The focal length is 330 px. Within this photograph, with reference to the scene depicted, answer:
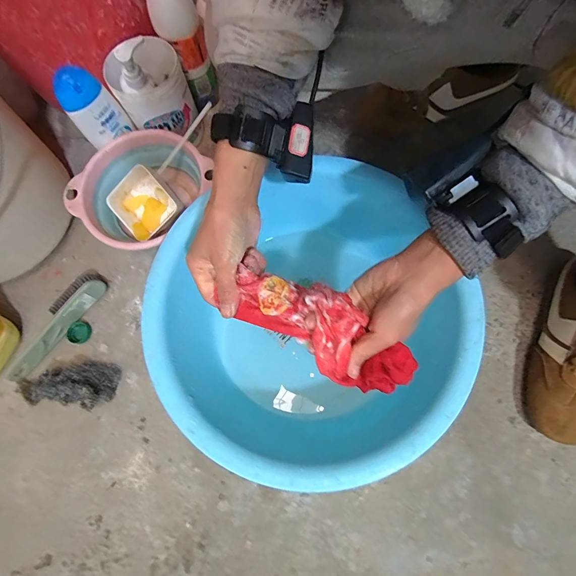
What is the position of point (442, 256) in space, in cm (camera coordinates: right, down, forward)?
(13.1, -2.6, 28.0)

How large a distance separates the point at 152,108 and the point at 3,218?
0.809 feet

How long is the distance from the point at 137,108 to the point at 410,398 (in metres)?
0.526

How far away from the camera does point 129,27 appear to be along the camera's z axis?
19.45 inches

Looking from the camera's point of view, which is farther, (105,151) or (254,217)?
(105,151)

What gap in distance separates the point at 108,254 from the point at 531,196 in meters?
0.558

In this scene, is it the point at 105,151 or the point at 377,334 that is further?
the point at 105,151

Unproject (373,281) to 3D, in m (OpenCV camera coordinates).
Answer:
(0.081, -0.006, 0.313)

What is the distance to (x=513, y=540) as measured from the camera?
1.347 feet

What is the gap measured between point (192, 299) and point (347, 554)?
37.3 centimetres

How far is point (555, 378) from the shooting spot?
0.426m

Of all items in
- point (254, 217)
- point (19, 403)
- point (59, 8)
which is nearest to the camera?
point (254, 217)

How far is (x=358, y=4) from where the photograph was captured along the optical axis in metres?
0.324

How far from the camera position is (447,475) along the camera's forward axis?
17.20 inches

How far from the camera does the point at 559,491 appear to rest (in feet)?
1.384

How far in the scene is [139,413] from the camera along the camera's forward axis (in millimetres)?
467

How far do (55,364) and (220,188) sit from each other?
15.72 inches

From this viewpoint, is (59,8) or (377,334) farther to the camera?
(59,8)

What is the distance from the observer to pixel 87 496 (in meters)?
0.446

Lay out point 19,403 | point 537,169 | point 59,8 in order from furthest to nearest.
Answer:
point 19,403, point 59,8, point 537,169

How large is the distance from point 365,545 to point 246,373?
0.258 meters

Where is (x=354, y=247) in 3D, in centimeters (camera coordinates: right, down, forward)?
(10.2, -6.2, 50.5)

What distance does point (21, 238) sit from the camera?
463mm
